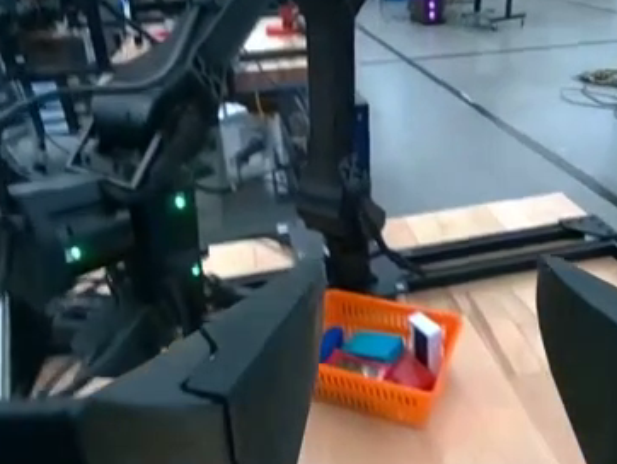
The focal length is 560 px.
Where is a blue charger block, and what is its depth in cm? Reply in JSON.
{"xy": [377, 347], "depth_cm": 56.1}
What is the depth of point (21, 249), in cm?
34.4
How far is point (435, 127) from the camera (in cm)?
362.1
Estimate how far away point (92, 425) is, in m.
0.036
